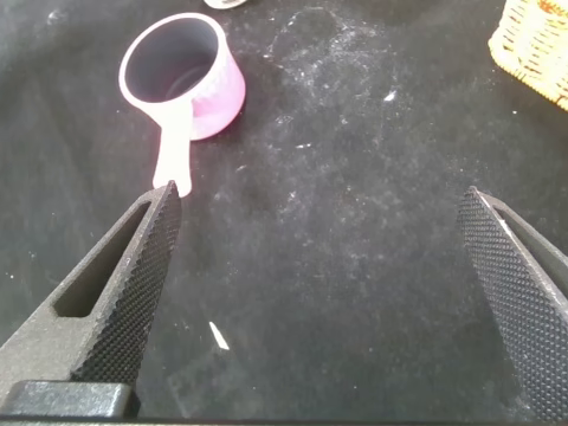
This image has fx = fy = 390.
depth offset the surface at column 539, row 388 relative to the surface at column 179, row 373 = -169 mm
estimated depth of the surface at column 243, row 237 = 278 mm
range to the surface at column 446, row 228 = 239 mm
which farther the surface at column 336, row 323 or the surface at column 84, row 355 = the surface at column 336, row 323
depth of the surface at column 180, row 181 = 234 mm
